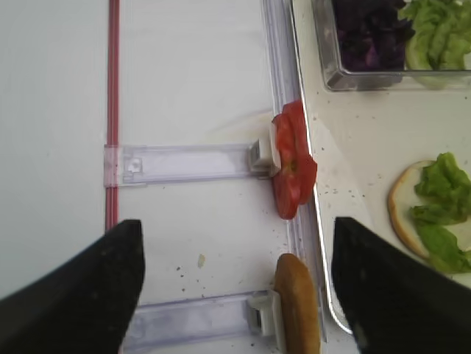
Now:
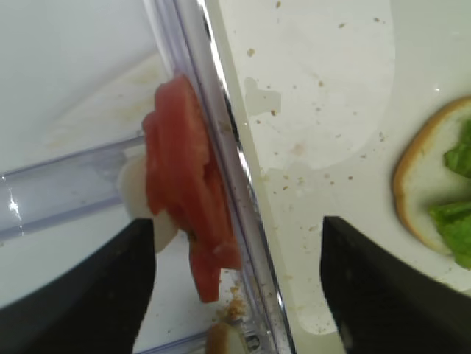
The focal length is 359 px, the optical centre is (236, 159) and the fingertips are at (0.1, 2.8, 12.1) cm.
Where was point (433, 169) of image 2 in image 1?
[408, 193]
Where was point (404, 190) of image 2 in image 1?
[394, 202]
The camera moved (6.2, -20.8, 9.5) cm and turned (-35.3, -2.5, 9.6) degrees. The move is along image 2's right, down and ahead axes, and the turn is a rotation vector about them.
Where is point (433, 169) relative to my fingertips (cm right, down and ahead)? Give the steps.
Same point in image 1: (408, 193)
Lens distortion: small
Corrected for the turn = (408, 193) rotated by (35.3, 2.5, -9.6) degrees = (444, -89)
Disparity in y = -89 - 169 = -258 px
Pixels from centre = -89 - 159 = -248 px
Depth = (focal length * move down - pixels from centre * move ahead) / disparity = (359 * (-20.8) - (-248) * 9.5) / (-258) = (-7467.2 - (-2356)) / (-258) = -5111.2 / (-258) = 19.8 cm
Right of the camera ≈ 10.7 cm
Down from the camera ≈ 0.5 cm
Offset = (right, down, depth) - fingertips = (10.7, 0.5, 19.8) - (0.1, 2.8, 12.1) = (10.6, -2.3, 7.7) cm
Would closing now pinch that exact spot? no
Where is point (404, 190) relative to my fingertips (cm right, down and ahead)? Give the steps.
Same point in image 1: (394, 202)
Lens distortion: small
Corrected for the turn = (394, 202) rotated by (35.3, 2.5, -9.6) degrees = (425, -73)
Disparity in y = -73 - 190 = -263 px
Pixels from centre = -73 - 159 = -232 px
Depth = (focal length * move down - pixels from centre * move ahead) / disparity = (359 * (-20.8) - (-232) * 9.5) / (-263) = (-7467.2 - (-2204)) / (-263) = -5263.2 / (-263) = 20.0 cm
Right of the camera ≈ 9.2 cm
Down from the camera ≈ 1.7 cm
Offset = (right, down, depth) - fingertips = (9.2, 1.7, 20.0) - (0.1, 2.8, 12.1) = (9.1, -1.1, 7.9) cm
Would closing now pinch that exact spot? no
